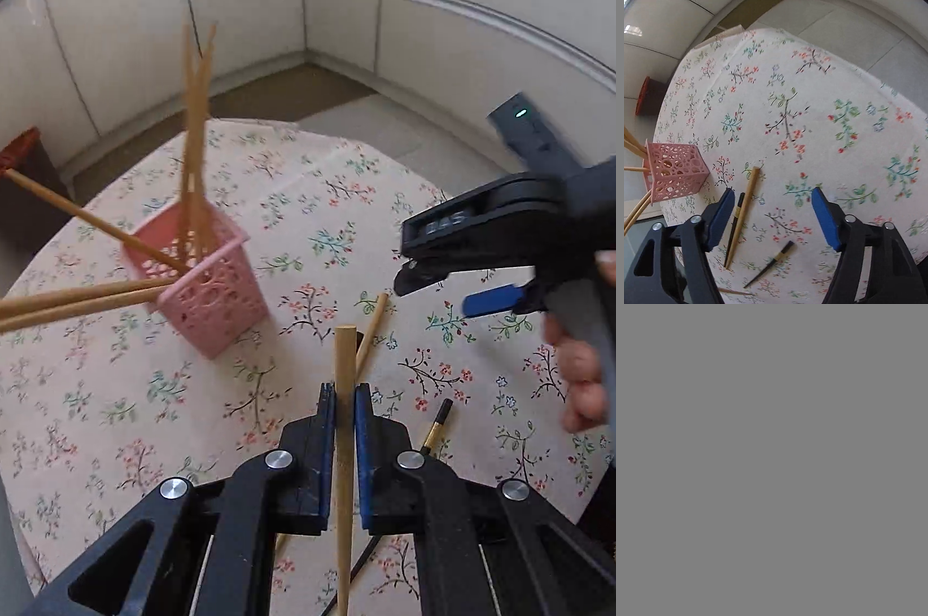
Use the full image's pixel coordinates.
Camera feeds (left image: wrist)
Tell me the distance from the camera to pixel (544, 128). In centimetres, please. Leave out the unit.
11.4
pixel (579, 388) or pixel (120, 66) nearer to camera
pixel (579, 388)
What's the distance between the light wooden chopstick located at (346, 349) and the pink perforated basket located at (216, 288)? In centimetres, please. Leave out the unit.
13.5
Tell me whether the pink perforated basket located at (216, 288) is closer to the camera than the light wooden chopstick located at (346, 349).
no
Pixel (489, 79) — depth? In centimetres, please. Leave out the unit.
55.3
Distance between pixel (544, 128) and pixel (579, 388) please
In centimetres, please. Leave out the unit.
12.3
